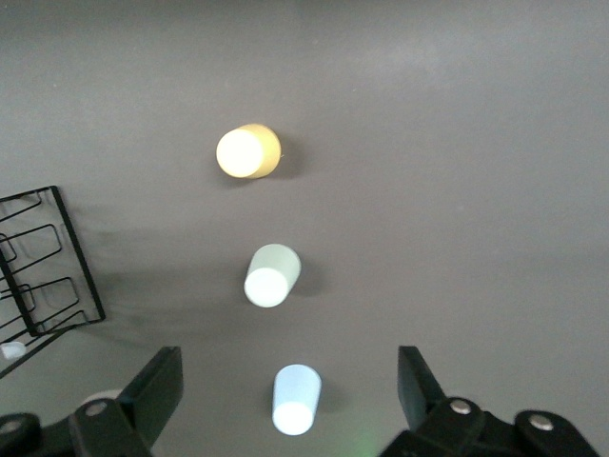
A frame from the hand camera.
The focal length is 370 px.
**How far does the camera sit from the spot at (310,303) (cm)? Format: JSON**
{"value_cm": 58.2}

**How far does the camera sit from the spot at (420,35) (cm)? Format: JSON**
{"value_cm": 48.0}

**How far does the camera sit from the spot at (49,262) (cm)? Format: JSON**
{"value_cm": 58.5}

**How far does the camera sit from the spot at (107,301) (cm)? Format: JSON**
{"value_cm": 59.8}

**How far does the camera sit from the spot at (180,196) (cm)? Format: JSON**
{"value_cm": 54.9}

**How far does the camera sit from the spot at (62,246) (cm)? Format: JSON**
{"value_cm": 57.8}

